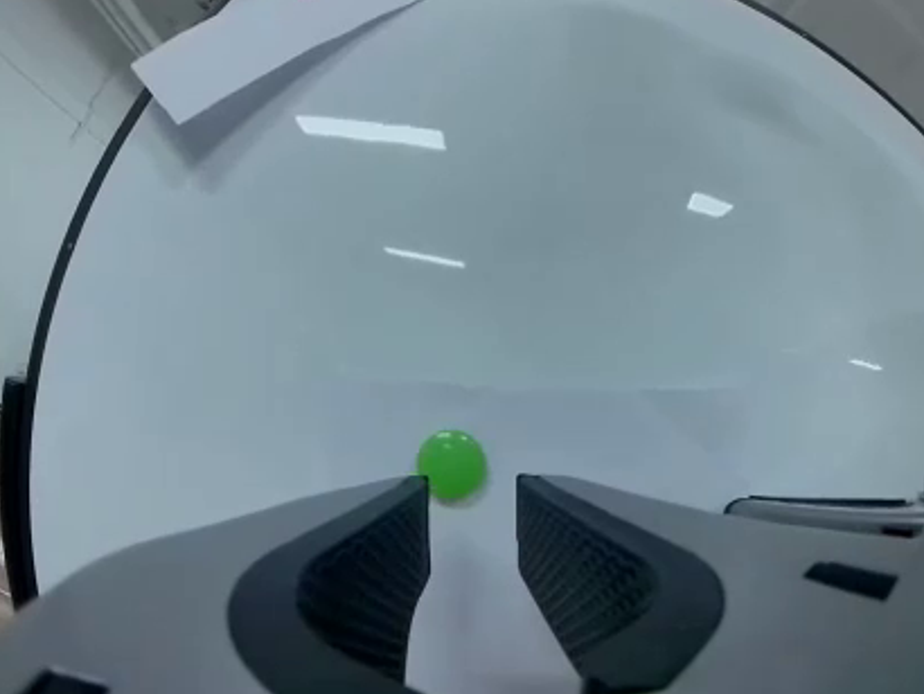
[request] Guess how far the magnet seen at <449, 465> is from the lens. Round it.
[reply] The magnet seen at <449, 465> sits about 14 cm away.
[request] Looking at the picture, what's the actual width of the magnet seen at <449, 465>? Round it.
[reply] Around 3 cm, I'd say.
